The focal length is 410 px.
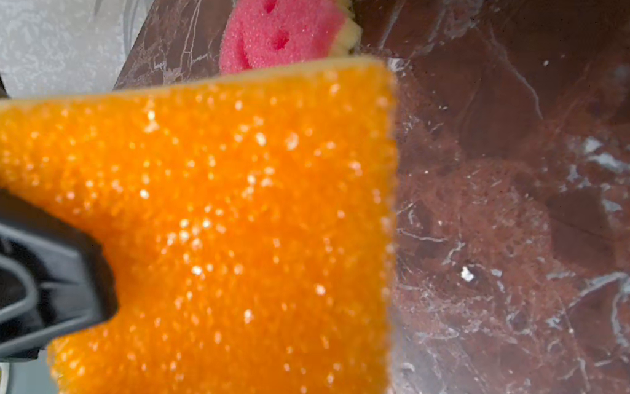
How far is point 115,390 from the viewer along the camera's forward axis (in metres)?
0.076

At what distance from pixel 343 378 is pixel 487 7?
9.07 inches

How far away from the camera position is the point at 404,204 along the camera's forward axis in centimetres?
25.8

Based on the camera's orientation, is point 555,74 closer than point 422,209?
Yes

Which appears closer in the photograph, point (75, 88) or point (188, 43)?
point (188, 43)

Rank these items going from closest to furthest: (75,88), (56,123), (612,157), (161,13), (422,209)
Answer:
(56,123) → (612,157) → (422,209) → (161,13) → (75,88)

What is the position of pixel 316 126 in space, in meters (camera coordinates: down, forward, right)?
(-0.010, 0.066, 0.000)

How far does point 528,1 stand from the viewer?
0.239 metres

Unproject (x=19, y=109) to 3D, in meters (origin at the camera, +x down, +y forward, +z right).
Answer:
(-0.015, 0.064, -0.052)

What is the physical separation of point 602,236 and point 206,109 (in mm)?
194

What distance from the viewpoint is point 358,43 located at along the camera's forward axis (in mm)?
297

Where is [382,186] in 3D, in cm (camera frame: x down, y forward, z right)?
(-0.2, 7.0, 1.0)

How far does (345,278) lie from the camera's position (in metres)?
0.072

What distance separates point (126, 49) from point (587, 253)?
600mm

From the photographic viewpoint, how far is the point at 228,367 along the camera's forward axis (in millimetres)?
75

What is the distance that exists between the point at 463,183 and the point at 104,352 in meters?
0.205

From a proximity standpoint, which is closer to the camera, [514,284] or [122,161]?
[122,161]

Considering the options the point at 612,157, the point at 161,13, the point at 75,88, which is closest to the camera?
the point at 612,157

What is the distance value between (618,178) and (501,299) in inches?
2.57

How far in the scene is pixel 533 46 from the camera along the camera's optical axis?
0.234m

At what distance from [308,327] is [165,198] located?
1.27 inches

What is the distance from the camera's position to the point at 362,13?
0.981ft

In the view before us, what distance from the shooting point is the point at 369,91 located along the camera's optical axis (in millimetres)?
66
